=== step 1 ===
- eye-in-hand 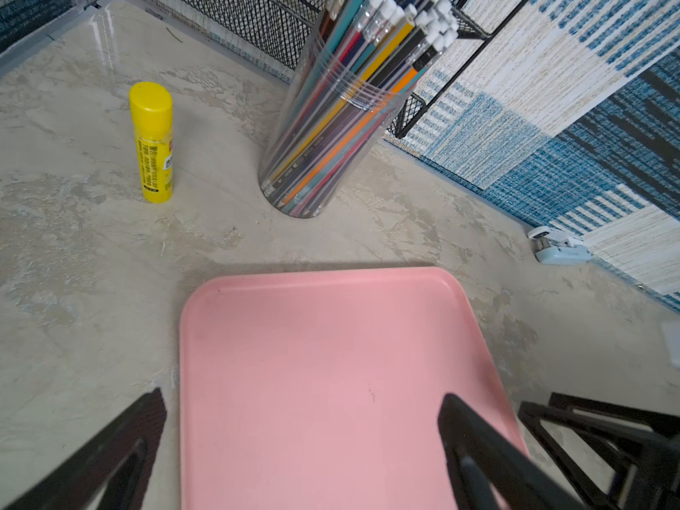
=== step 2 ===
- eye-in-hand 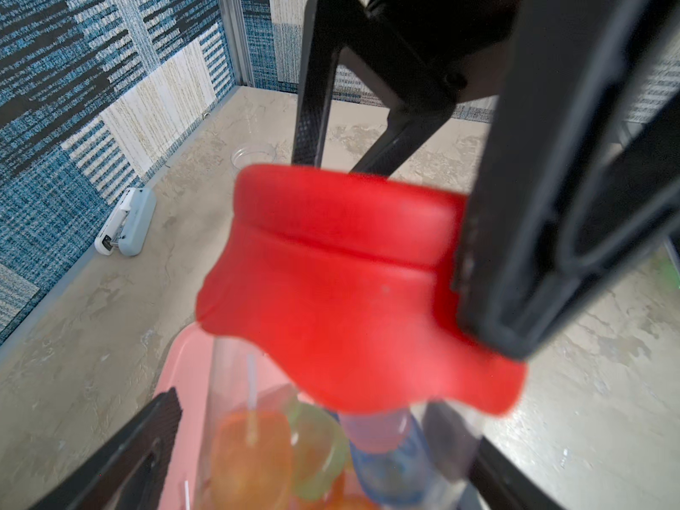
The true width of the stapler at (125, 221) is 5.3 centimetres.
